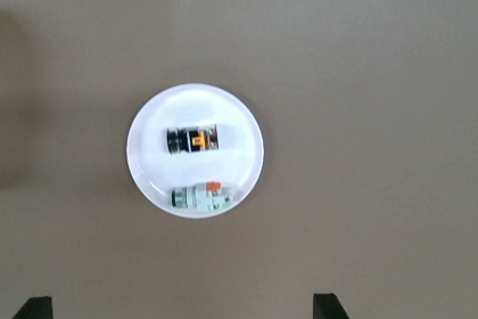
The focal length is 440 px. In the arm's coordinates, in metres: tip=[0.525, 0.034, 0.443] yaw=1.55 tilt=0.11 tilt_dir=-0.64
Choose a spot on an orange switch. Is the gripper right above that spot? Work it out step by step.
Orange switch: at (196, 140)
Where the gripper would land: (220, 121)
Gap right in the picture ≈ -0.030 m
Gap up in the picture ≈ -0.021 m
Picture right, in the arm's axes = (cos(yaw), sin(yaw)) = (cos(1.55), sin(1.55)) = (0.021, 1.000)
Picture up, in the arm's axes = (-sin(yaw), cos(yaw)) = (-1.000, 0.021)
Move = gap right * picture right + gap up * picture up = -0.030 * (0.021, 1.000) + (-0.021) * (-1.000, 0.021) = (0.020, -0.030) m
Goal = tip + move = (0.525, 0.034) + (0.020, -0.030) = (0.545, 0.004) m
Length of the move = sqrt(0.020^2 + (-0.030)^2) = 0.036 m
Lined up (within 0.02 m)? 0.036 >= 0.02, so no
